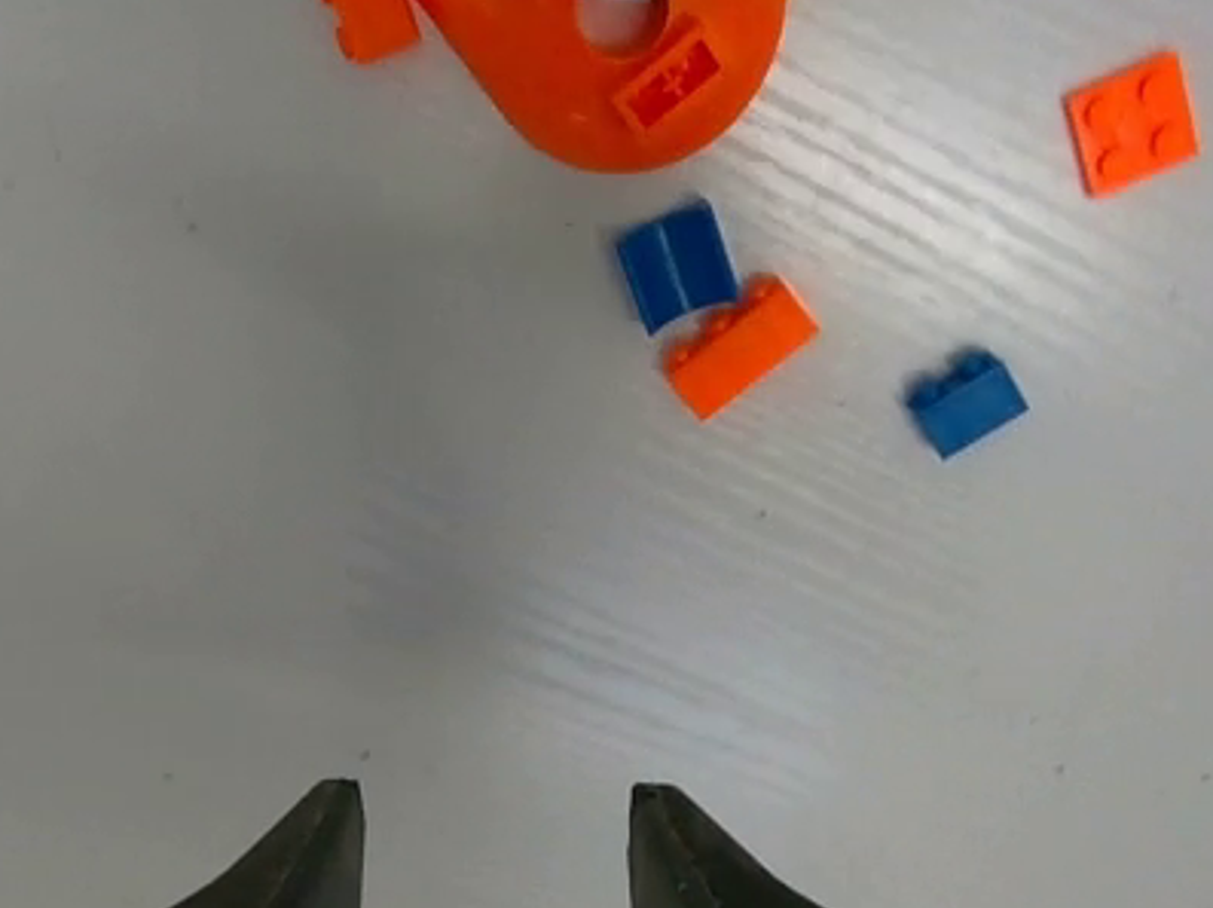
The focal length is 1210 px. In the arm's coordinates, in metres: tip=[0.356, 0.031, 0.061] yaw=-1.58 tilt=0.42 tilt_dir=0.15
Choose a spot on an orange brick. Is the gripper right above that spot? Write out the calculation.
Orange brick: pixel (1135, 123)
Spot straight below the gripper: (525, 566)
Error right in the image ~ 0.092 m
Error up in the image ~ 0.075 m
Image right, in the arm's axes = (cos(yaw), sin(yaw)) = (cos(-1.58), sin(-1.58)) = (-0.009, -1.000)
Image up, in the arm's axes = (-sin(yaw), cos(yaw)) = (1.000, -0.009)
Move = error right * image right + error up * image up = 0.092 * (-0.009, -1.000) + 0.075 * (1.000, -0.009) = (0.074, -0.093) m
Goal = tip + move = (0.356, 0.031) + (0.074, -0.093) = (0.430, -0.062) m
Distance to move = sqrt(0.074**2 + (-0.093)**2) = 0.119 m
Lined up (within 0.02 m)? 0.119 >= 0.02, so no
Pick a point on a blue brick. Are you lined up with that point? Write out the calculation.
Blue brick: pixel (957, 408)
Spot straight below the gripper: (525, 566)
Error right in the image ~ 0.071 m
Error up in the image ~ 0.032 m
Image right, in the arm's axes = (cos(yaw), sin(yaw)) = (cos(-1.58), sin(-1.58)) = (-0.009, -1.000)
Image up, in the arm's axes = (-sin(yaw), cos(yaw)) = (1.000, -0.009)
Move = error right * image right + error up * image up = 0.071 * (-0.009, -1.000) + 0.032 * (1.000, -0.009) = (0.031, -0.071) m
Goal = tip + move = (0.356, 0.031) + (0.031, -0.071) = (0.387, -0.040) m
Distance to move = sqrt(0.031**2 + (-0.071)**2) = 0.077 m
Lined up (within 0.02 m)? 0.077 >= 0.02, so no
